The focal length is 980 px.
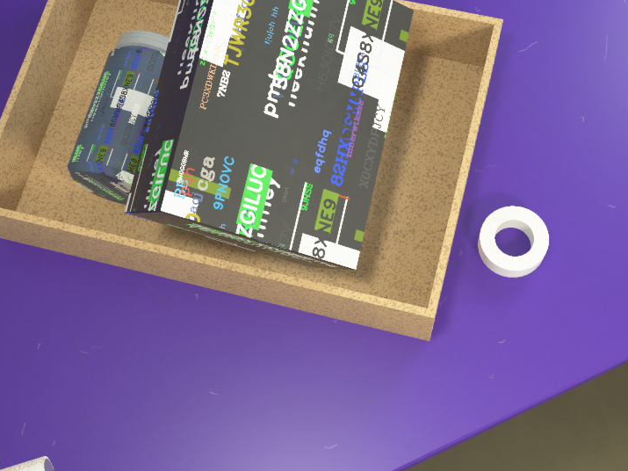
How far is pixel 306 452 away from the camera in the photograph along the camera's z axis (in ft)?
2.528

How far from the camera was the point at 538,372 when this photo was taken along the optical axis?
0.779m

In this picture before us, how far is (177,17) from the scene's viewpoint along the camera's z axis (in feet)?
2.336

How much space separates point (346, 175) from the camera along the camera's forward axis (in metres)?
0.720

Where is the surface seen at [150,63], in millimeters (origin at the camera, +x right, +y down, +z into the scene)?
(-134, -141, 804)

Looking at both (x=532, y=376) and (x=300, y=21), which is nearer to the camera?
(x=300, y=21)

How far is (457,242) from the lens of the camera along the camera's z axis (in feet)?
2.689

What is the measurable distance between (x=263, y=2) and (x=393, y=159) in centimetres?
21.6

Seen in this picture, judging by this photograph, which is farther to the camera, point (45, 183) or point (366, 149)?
point (45, 183)

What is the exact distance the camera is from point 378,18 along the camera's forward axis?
0.734m

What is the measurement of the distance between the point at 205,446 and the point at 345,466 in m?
0.113

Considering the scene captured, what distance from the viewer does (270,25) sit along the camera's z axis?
2.249 ft

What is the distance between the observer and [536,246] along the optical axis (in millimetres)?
794

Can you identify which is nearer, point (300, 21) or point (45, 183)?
point (300, 21)

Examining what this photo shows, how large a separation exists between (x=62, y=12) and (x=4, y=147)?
0.446 ft

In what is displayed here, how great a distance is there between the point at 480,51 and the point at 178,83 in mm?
297

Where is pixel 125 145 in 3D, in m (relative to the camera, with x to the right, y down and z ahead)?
(-0.151, -0.072, 0.781)
